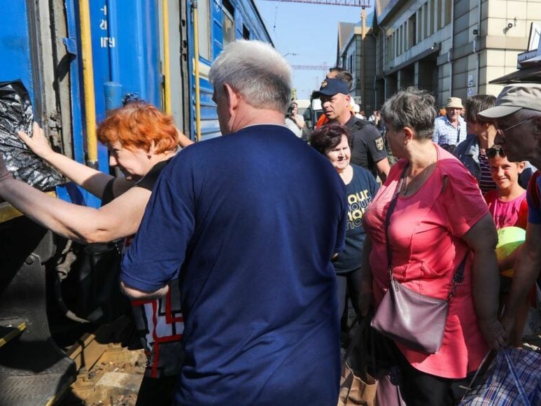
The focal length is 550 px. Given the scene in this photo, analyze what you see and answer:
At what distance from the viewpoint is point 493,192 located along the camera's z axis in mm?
3216

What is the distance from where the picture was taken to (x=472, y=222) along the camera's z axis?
6.85 feet

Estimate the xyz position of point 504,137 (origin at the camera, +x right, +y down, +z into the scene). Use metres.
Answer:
(0.86, -0.24, 2.01)

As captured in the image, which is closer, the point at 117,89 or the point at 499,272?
the point at 499,272

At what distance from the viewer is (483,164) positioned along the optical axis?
12.1 feet

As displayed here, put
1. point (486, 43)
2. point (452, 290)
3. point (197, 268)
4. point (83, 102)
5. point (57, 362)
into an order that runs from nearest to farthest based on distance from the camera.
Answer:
point (197, 268) < point (452, 290) < point (57, 362) < point (83, 102) < point (486, 43)

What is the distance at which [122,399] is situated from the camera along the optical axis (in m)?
3.14

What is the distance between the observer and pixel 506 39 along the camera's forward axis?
14916 millimetres

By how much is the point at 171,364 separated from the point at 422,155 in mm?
1298

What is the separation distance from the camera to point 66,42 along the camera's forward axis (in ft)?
10.1

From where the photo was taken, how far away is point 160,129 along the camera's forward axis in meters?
2.12

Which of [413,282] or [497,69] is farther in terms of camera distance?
[497,69]

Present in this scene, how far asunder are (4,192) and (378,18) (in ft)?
106

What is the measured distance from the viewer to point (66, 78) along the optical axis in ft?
10.3

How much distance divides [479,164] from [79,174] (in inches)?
102

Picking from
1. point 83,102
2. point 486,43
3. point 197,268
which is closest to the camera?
point 197,268

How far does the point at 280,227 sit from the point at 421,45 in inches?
903

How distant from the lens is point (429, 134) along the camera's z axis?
2.31 m

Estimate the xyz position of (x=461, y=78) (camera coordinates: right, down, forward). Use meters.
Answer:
(6.03, -3.92, 17.35)

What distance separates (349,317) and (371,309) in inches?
66.7

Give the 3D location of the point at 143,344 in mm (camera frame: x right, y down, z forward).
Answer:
(-489, 544, 2143)

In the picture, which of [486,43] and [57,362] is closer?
[57,362]

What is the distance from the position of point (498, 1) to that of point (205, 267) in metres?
15.7
